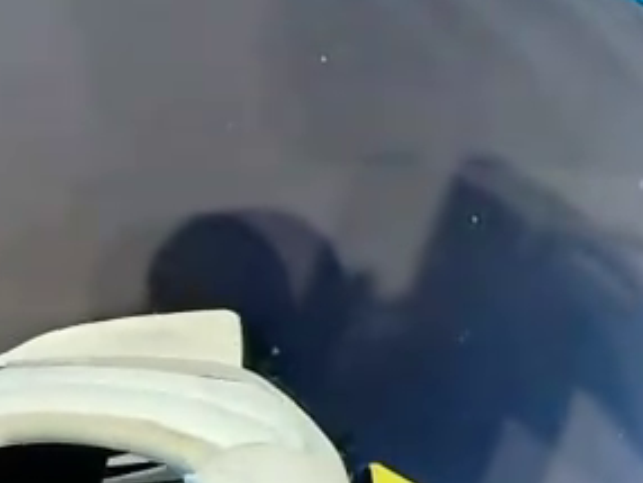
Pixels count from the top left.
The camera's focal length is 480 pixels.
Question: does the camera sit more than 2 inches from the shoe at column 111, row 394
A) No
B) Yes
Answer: B) Yes

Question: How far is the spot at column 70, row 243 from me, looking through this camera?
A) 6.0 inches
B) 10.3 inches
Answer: A) 6.0 inches

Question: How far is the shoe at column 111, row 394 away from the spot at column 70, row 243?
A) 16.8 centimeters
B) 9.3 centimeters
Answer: B) 9.3 centimeters

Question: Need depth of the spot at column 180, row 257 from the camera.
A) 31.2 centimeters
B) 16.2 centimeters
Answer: B) 16.2 centimeters

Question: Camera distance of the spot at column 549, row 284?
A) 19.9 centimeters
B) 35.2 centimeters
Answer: A) 19.9 centimeters

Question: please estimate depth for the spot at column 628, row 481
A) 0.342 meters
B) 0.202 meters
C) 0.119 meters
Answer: B) 0.202 meters

